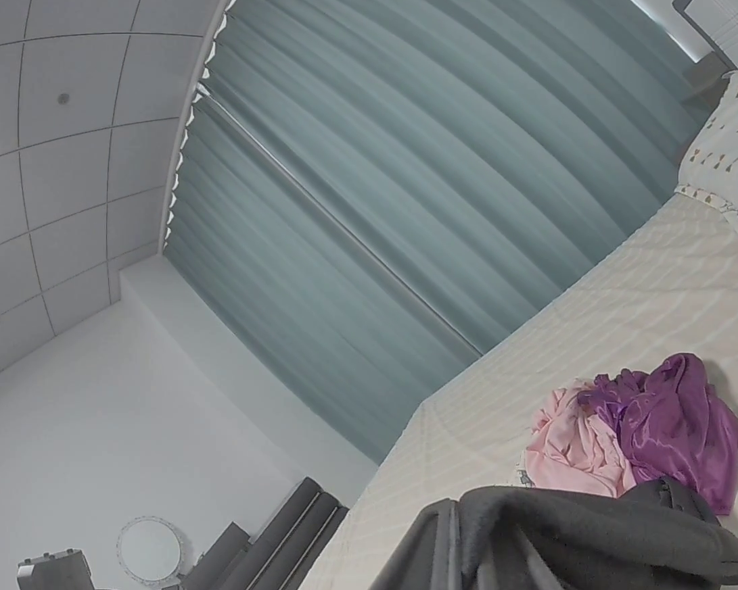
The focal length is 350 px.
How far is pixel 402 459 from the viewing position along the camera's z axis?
128.3 cm

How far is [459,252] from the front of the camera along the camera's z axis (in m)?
1.714

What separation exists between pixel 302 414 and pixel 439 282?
1812 millimetres

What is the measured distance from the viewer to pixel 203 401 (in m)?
2.924

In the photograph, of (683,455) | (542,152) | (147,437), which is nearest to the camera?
(683,455)

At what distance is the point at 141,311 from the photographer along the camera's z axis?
2937 millimetres

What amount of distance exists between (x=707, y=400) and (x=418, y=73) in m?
1.669

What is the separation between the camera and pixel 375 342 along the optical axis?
7.457ft

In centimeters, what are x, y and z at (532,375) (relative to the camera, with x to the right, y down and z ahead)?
(43.7, 21.8, 86.4)

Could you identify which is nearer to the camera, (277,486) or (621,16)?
(621,16)

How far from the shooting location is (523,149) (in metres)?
1.362

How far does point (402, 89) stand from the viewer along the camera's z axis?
1538 millimetres

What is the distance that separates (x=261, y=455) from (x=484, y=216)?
8.542ft

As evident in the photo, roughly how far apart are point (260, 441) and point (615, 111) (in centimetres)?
316.3

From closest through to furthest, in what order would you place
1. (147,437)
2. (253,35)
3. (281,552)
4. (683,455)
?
1. (683,455)
2. (253,35)
3. (281,552)
4. (147,437)

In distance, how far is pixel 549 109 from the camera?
124.0 cm

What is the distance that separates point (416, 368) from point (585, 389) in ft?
5.704

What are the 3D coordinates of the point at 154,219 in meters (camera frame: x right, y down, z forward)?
(-1.883, -0.662, 2.908)

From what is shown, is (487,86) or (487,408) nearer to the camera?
(487,408)

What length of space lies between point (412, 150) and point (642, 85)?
1.064 m

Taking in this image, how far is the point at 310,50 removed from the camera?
66.94 inches

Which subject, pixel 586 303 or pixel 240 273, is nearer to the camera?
pixel 586 303

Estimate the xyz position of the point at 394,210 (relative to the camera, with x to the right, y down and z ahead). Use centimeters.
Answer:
(12.2, -43.9, 181.7)
